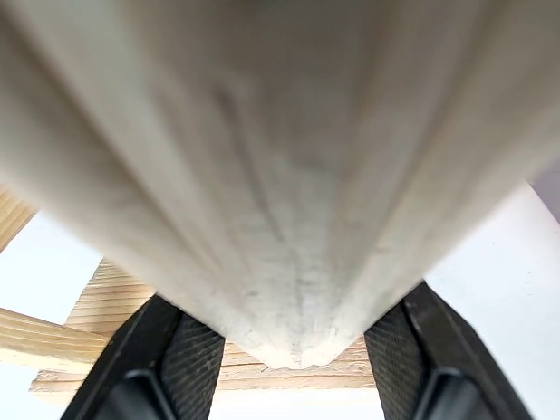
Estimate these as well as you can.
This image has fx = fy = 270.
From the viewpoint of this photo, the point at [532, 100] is 3.9 cm away.
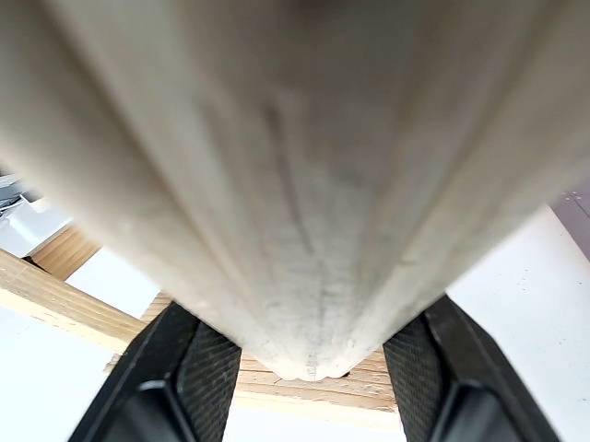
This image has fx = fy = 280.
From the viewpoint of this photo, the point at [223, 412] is 7.2 cm away.
